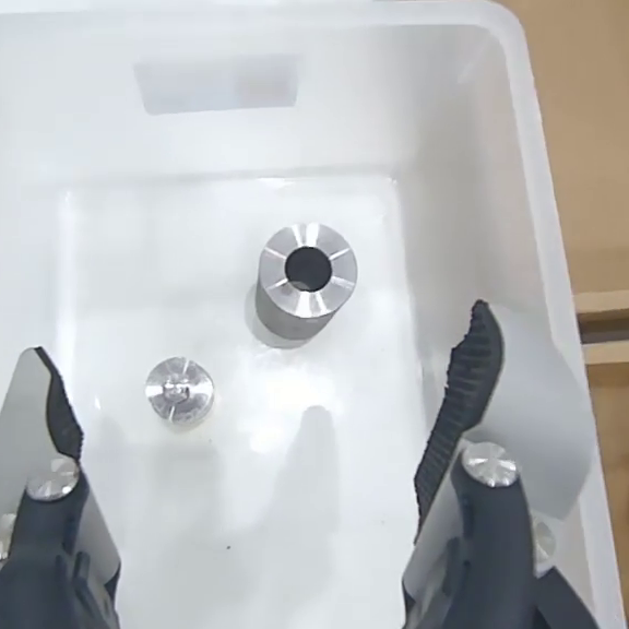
object width the small silver cap (mm)	26
real distance the short steel bushing at x=308, y=292 to the small silver cap at x=181, y=390 (mm)	60
front-most of the short steel bushing, the empty box	short steel bushing
the small silver cap observed depth (mm)	192
